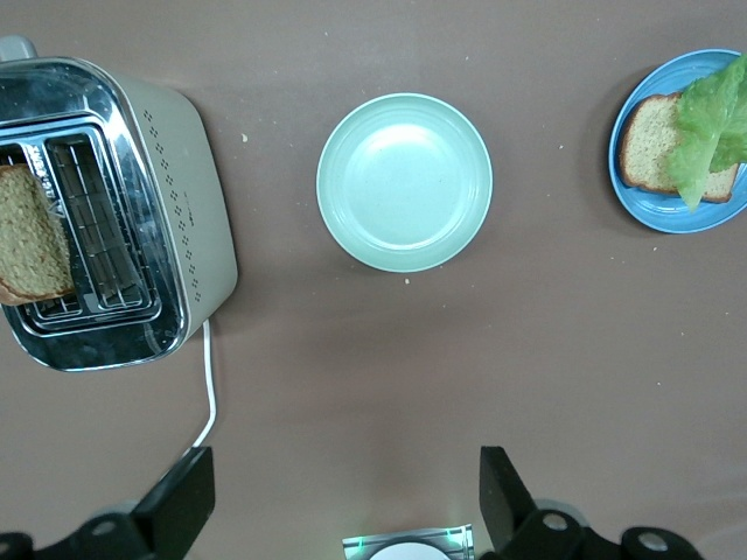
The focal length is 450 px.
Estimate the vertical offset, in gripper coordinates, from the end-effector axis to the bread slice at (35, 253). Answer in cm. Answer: Up by 7.0 centimeters.
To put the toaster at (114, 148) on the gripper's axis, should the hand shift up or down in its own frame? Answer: Up.
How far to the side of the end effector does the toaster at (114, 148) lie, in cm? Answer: Left by 19.1 centimeters.
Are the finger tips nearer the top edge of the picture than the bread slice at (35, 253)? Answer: No.
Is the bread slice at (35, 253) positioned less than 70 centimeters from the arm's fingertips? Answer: Yes.
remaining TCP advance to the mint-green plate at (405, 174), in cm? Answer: 37.5 centimeters.
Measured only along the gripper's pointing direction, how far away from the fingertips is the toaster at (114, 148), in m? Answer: 0.192 meters.
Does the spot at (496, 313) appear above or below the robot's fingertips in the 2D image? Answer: Above.
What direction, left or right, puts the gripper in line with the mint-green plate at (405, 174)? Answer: Right.
